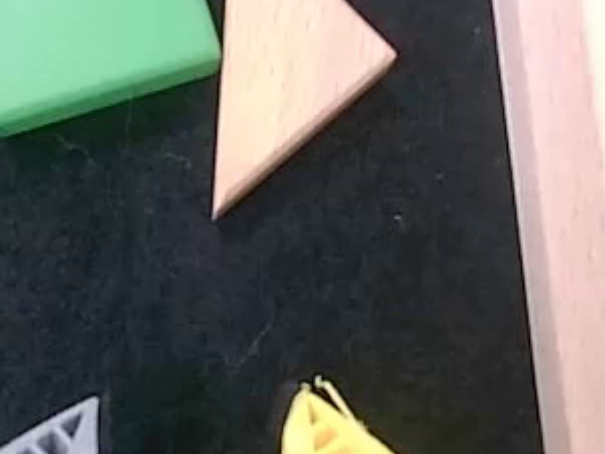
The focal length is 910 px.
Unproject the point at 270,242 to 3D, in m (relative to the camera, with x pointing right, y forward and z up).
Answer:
(-0.005, 0.138, -0.002)

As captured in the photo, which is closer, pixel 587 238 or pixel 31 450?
pixel 31 450

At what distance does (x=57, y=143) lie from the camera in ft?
0.442

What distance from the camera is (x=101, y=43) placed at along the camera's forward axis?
129 mm

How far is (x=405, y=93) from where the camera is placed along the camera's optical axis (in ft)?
0.474

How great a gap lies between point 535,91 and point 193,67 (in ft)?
0.159

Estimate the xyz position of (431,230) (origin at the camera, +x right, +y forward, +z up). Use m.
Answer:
(0.019, 0.142, -0.001)

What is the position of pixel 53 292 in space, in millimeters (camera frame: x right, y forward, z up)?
(-37, 131, -10)

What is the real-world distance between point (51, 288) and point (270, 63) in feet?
0.150

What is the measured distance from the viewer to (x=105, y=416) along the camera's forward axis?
0.426 feet

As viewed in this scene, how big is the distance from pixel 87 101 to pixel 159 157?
14mm

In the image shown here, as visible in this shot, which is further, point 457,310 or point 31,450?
point 457,310

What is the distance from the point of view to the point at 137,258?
134 mm

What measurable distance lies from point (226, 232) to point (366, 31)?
35 mm

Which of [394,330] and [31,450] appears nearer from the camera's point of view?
[31,450]

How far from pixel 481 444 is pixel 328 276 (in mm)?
33

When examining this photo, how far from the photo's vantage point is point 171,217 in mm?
136

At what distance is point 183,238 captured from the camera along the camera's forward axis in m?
0.136

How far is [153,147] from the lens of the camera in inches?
5.40

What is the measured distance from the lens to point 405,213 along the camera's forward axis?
0.142 meters
